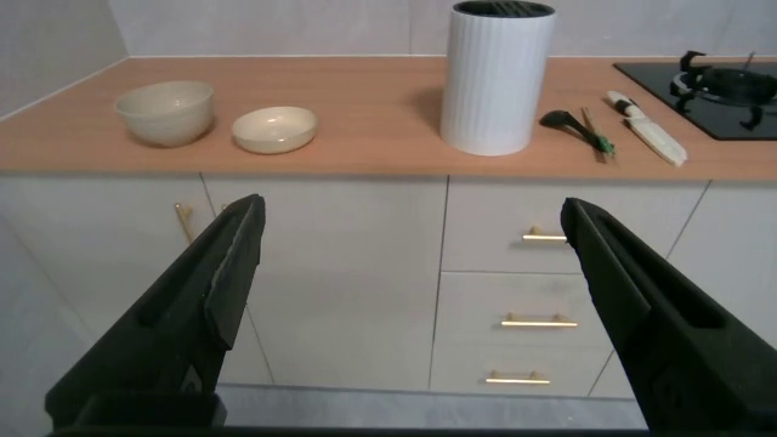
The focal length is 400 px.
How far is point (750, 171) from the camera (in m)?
0.517
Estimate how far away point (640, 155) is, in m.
0.538
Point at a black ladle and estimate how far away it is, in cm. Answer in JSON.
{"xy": [561, 119], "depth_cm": 58.9}
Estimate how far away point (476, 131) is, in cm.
51.7
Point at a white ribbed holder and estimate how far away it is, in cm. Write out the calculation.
Location: (499, 75)
Edge pixels: (447, 73), (541, 81)
Size in the image = √((541 - 447)² + (81 - 73)²) = 94 px
Real size ≈ 11.7 cm
Distance = focal length · real size / size in the image = 400 · 11.7 / 94 = 49.8 cm
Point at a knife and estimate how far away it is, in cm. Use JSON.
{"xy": [646, 126], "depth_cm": 58.8}
